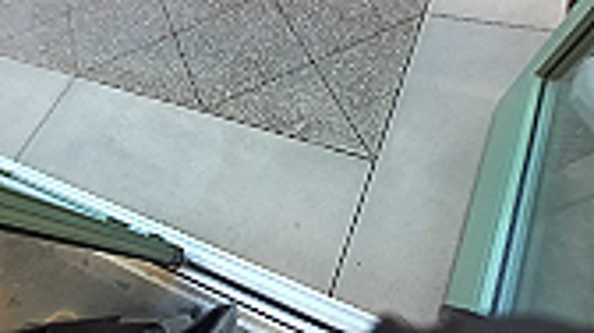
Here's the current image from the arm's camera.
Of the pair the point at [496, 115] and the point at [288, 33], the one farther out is the point at [288, 33].
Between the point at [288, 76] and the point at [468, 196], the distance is 83.8 cm.
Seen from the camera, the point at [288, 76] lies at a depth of 136.2 cm.
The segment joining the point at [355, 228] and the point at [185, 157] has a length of 74.4 cm.
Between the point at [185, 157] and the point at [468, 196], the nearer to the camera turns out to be the point at [468, 196].
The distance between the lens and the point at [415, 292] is 99.5 cm.
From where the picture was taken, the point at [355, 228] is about 111.5 cm away.
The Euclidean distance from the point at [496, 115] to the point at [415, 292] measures 68.5 cm.
